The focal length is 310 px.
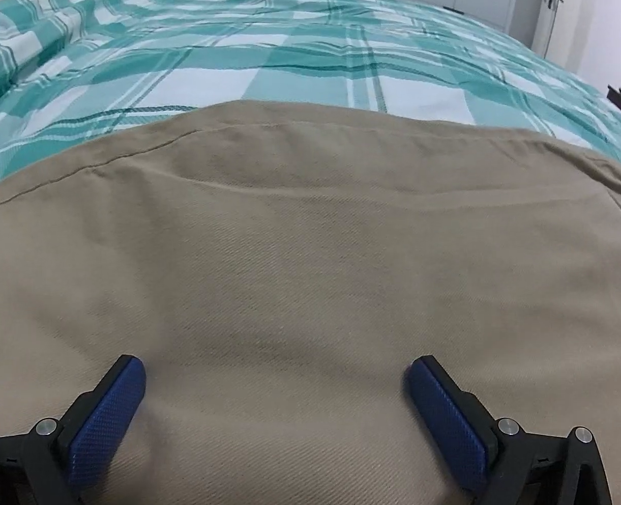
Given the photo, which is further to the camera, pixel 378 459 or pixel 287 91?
pixel 287 91

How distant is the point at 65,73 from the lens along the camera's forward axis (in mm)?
277

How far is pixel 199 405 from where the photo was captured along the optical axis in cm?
7.7

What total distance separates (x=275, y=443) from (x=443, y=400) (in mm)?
46

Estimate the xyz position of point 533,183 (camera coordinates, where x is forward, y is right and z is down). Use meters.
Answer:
(0.153, 0.138, -0.044)

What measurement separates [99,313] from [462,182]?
0.170 metres

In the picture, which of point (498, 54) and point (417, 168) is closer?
point (417, 168)

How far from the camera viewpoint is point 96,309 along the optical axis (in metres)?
0.089

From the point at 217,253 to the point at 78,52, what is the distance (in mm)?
549

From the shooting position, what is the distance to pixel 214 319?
91 millimetres

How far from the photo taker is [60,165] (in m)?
0.132

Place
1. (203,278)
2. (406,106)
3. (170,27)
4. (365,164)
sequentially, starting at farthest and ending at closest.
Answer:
1. (170,27)
2. (406,106)
3. (365,164)
4. (203,278)

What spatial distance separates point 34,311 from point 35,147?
0.157m

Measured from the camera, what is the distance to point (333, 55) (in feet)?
0.845

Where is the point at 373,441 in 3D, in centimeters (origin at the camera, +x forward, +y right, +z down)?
(7.1, 1.8, 5.0)

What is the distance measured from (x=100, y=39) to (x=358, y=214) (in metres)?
0.633

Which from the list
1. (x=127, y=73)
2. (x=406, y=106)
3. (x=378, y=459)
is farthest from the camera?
(x=127, y=73)

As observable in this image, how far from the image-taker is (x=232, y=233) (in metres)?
0.112

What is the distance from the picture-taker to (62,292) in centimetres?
9.1

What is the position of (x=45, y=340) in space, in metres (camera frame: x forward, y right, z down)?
(0.079, -0.095, 0.031)

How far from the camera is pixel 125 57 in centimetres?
27.5

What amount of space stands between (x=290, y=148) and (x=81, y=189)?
106 millimetres
